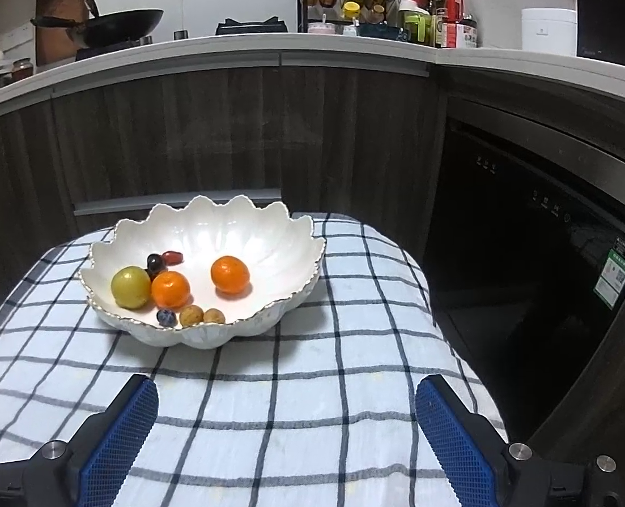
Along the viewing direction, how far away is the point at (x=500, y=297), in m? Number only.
0.609
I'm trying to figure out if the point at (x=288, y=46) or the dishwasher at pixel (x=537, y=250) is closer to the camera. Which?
dishwasher at pixel (x=537, y=250)
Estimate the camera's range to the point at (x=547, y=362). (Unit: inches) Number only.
18.0
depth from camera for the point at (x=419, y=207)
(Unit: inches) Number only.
36.4
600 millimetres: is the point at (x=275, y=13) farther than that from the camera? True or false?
True
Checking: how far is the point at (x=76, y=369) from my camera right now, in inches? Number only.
11.1
